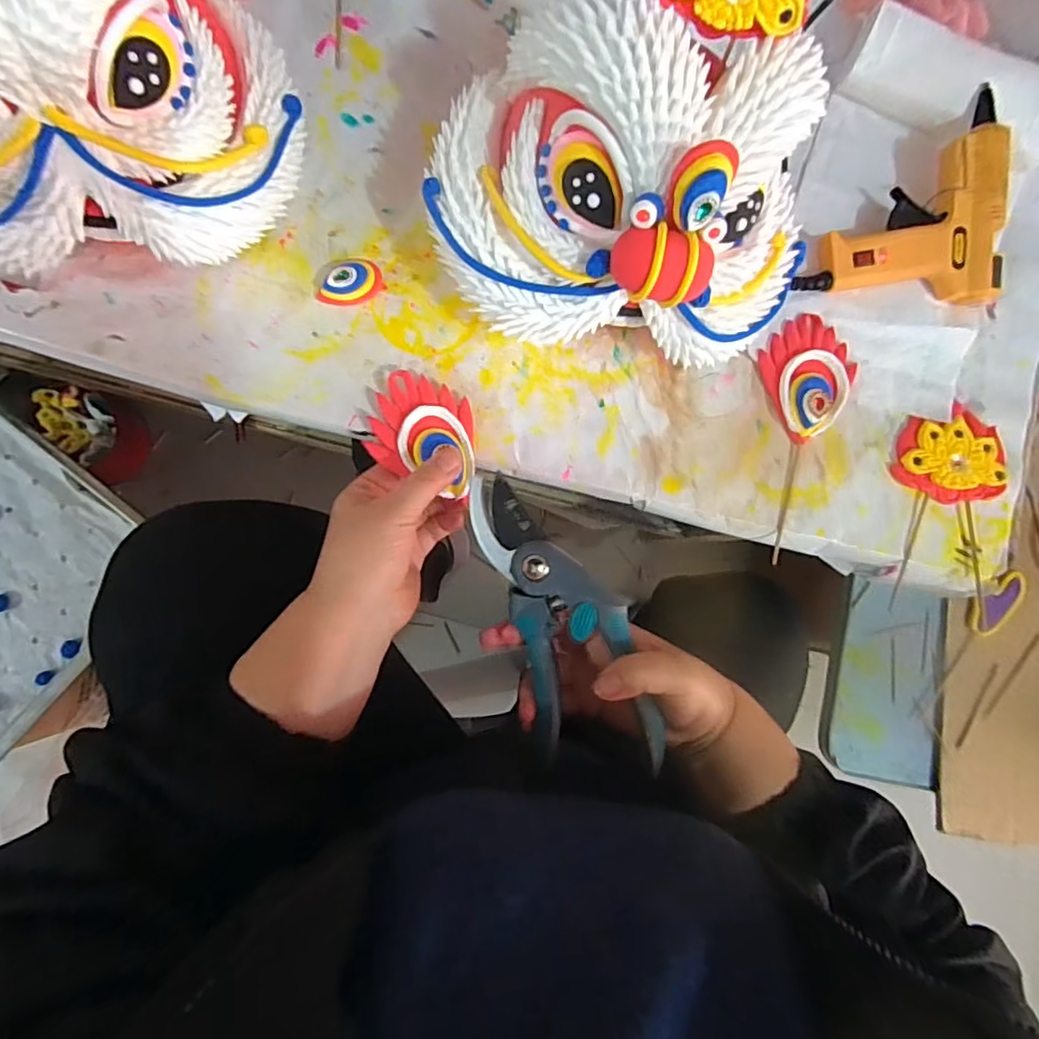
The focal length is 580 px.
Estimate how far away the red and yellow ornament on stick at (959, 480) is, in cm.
41.3
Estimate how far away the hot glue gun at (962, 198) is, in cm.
41.1
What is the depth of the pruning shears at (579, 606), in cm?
34.4
